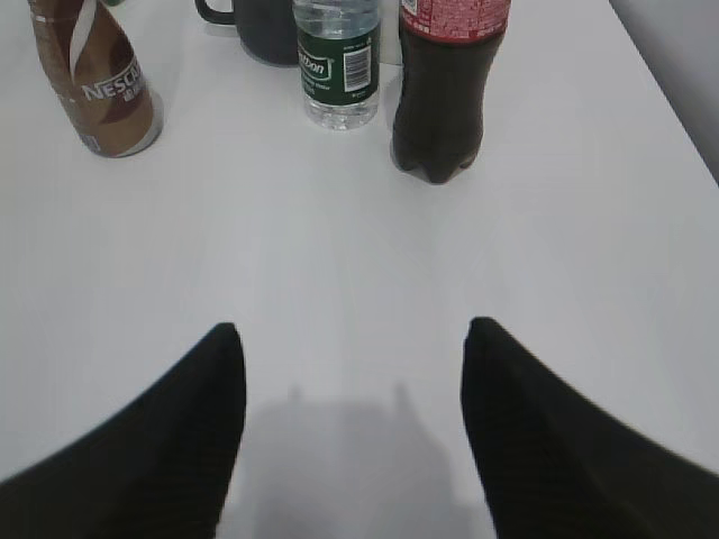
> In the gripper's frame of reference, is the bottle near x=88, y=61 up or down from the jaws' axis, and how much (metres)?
up by 0.04m
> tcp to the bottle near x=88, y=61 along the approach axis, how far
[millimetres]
about 249mm
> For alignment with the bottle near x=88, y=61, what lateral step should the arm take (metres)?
left by 0.15m
